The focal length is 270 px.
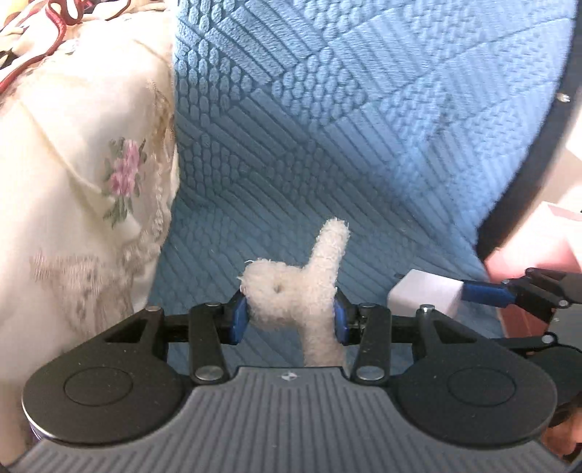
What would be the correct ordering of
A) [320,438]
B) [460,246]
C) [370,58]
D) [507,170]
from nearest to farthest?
1. [320,438]
2. [370,58]
3. [507,170]
4. [460,246]

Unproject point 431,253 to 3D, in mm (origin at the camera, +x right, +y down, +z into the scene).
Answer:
(153, 27, 271)

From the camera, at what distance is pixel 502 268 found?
253 mm

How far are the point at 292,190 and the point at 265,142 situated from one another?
0.059 meters

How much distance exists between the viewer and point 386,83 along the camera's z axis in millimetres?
188

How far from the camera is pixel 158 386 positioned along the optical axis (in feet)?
0.166

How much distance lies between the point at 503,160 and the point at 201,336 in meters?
0.306

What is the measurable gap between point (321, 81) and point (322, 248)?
130mm

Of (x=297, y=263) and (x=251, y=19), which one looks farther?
(x=297, y=263)

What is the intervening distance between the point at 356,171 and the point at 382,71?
103 millimetres

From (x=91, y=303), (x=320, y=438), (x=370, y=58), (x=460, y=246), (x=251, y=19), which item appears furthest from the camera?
(x=460, y=246)

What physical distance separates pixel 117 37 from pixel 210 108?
12.5 centimetres

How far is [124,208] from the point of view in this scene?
0.164 m

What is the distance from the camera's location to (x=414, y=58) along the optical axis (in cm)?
16.8

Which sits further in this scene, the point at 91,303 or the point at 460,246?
the point at 460,246

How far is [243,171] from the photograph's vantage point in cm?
24.7

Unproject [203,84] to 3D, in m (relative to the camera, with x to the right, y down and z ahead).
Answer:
(-0.068, -0.111, 0.181)

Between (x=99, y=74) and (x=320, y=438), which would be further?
(x=99, y=74)

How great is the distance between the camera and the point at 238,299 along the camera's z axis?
0.404 ft

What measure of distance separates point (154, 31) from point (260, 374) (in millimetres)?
299

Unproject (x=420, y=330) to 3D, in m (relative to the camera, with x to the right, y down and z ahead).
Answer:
(0.044, 0.034, 0.081)

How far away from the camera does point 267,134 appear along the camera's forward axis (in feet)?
0.733

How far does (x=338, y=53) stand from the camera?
0.171 m
